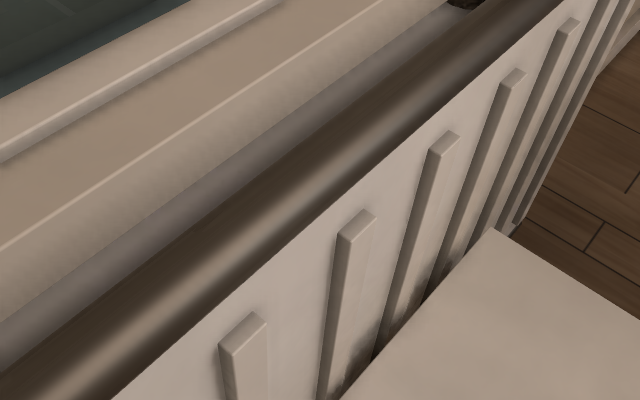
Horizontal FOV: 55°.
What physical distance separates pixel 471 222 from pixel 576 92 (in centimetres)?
30.8

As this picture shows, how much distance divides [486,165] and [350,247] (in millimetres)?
303

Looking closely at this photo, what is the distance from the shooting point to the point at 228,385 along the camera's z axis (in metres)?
0.478

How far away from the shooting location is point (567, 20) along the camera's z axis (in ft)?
2.354

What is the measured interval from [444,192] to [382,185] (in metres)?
0.206

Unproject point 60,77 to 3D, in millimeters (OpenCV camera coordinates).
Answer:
(-153, -72, 361)

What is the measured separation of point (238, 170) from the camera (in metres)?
0.470

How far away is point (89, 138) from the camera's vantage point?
34.4 cm

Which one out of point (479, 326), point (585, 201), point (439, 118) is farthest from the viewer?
point (585, 201)

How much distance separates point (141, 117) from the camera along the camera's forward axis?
358 millimetres

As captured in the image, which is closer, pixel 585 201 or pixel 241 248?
pixel 241 248

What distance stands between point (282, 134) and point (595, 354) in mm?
543

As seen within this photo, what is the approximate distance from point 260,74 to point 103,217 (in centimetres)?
13.1

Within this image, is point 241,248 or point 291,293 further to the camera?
point 291,293

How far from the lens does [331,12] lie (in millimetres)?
438

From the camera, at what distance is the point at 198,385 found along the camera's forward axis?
44.6 centimetres

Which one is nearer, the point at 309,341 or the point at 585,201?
the point at 309,341

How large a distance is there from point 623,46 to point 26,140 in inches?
84.41

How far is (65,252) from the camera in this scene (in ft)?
1.088

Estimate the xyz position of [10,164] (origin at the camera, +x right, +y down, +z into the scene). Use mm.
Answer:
(-167, -19, 329)

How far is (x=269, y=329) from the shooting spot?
49.9cm

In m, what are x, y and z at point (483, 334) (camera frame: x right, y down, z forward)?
(0.213, 0.175, 0.795)

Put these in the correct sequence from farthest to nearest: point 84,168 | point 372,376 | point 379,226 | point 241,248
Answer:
point 372,376
point 379,226
point 241,248
point 84,168
